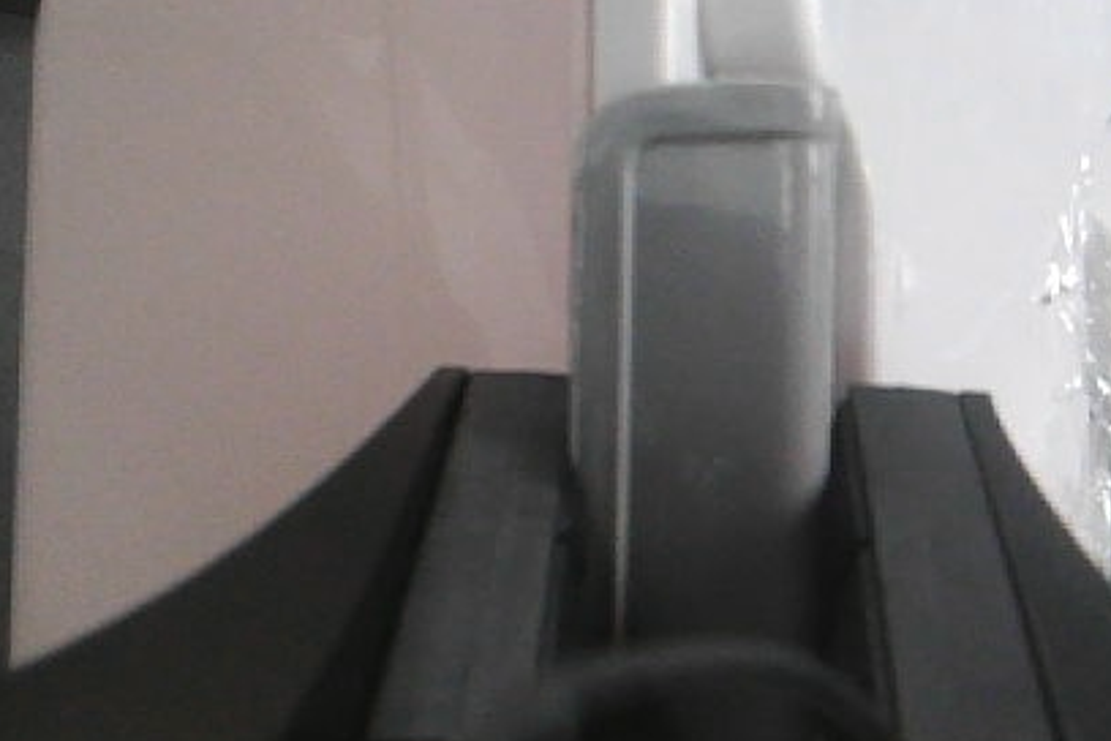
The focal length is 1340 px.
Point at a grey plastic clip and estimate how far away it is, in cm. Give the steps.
Position in the image: (703, 224)
Edge pixels: (697, 632), (710, 85)
Span in pixels = √((710 − 697)² + (632 − 85)²) = 547 px
Physical span ≈ 4.1 cm
Depth = focal length × physical span / span in pixels = 1340 × 4.1 / 547 = 10.0 cm
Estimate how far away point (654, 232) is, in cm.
9.9
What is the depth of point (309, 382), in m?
0.17
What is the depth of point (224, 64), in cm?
17.6
